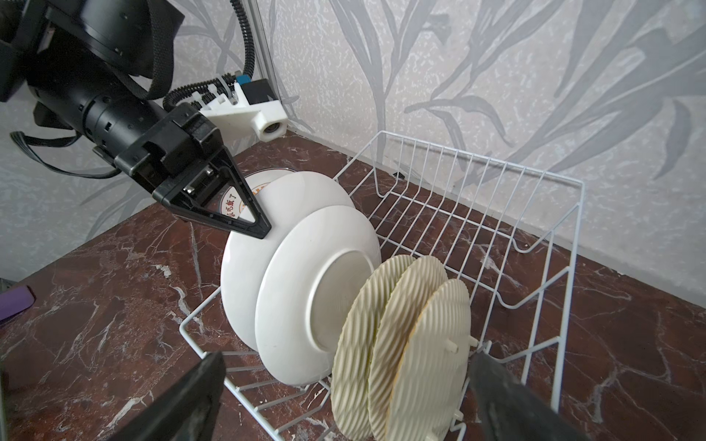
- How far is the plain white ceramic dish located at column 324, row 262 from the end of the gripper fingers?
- 16.0 centimetres in a straight line.
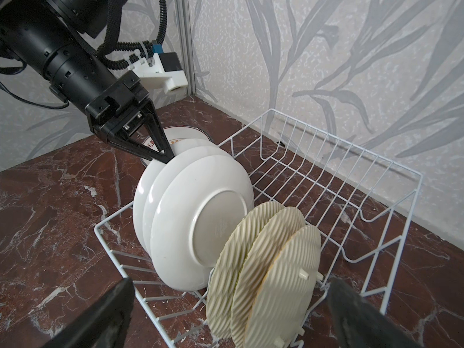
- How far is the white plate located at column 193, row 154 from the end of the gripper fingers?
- 20.4 centimetres in a straight line.
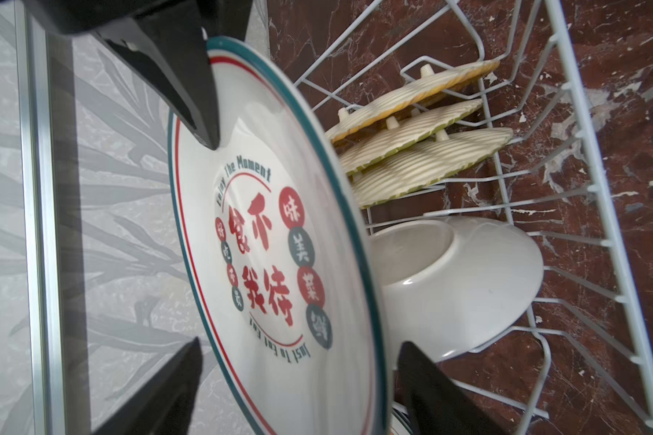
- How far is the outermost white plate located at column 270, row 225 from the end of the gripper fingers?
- 5.5 centimetres in a straight line.
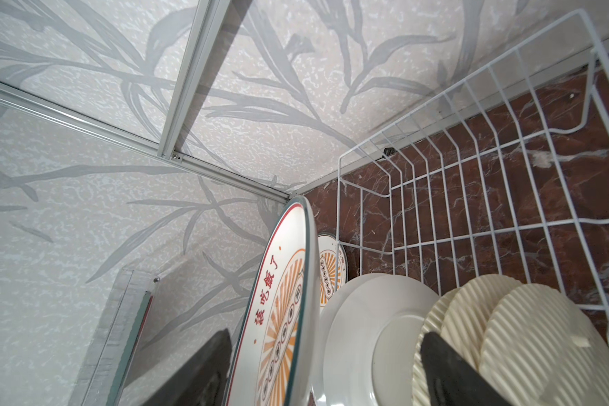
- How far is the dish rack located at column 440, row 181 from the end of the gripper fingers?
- 38.0 centimetres in a straight line.
